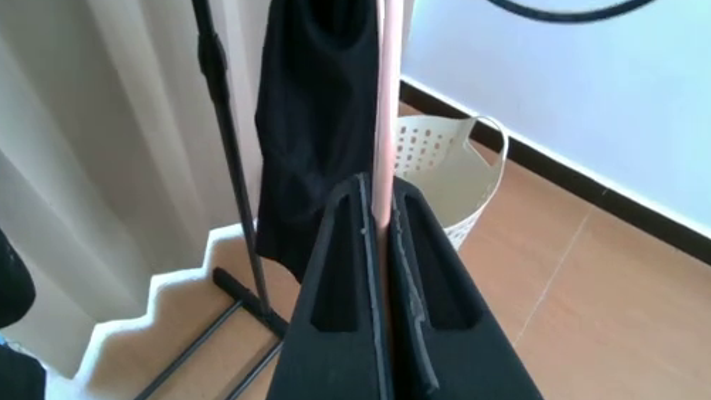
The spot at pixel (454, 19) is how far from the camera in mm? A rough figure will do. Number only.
1403

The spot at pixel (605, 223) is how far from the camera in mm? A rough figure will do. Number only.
1455

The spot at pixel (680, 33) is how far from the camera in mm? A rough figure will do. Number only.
1069

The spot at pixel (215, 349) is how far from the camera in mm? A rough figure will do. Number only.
1142

